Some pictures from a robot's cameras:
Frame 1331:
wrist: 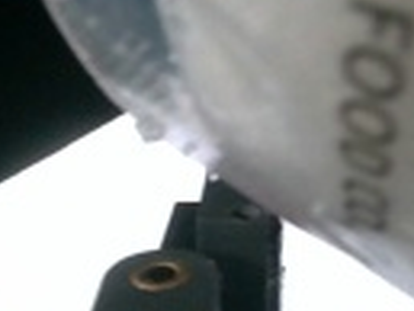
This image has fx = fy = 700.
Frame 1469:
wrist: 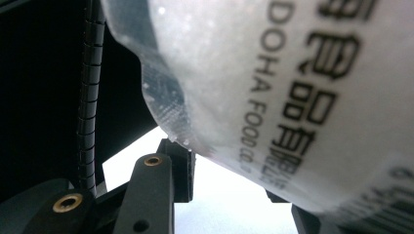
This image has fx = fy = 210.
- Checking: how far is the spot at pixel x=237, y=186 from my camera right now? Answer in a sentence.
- The distance from the camera to the spot at pixel x=237, y=186 is 26.2 centimeters.
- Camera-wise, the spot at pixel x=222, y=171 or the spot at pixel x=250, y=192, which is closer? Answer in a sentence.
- Between the spot at pixel x=222, y=171 and the spot at pixel x=250, y=192, the one closer to the camera is the spot at pixel x=250, y=192.
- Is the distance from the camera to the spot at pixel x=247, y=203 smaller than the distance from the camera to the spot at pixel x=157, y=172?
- no
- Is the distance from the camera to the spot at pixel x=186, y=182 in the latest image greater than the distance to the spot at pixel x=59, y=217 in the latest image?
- yes
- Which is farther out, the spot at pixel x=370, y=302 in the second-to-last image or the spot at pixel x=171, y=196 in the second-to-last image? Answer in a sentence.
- Of the two, the spot at pixel x=370, y=302 in the second-to-last image and the spot at pixel x=171, y=196 in the second-to-last image, the farther is the spot at pixel x=171, y=196 in the second-to-last image.
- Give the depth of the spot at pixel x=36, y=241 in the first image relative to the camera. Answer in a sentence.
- From the lens, the spot at pixel x=36, y=241 in the first image is about 37.9 centimeters away.
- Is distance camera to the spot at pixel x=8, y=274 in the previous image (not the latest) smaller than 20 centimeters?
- no
